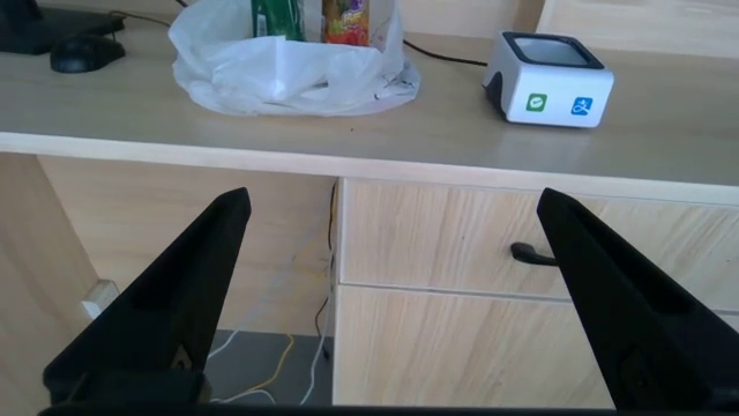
1. Judge whether point (117, 274) lies more than 2 m away from the camera.
no
2. Give me the depth of point (659, 114).
0.413 m
3. Does point (696, 45) appear deeper in the image than point (670, 190)?
yes
4. Roughly how far is point (275, 386) from point (659, 114) in the actual scene?
1.066 m
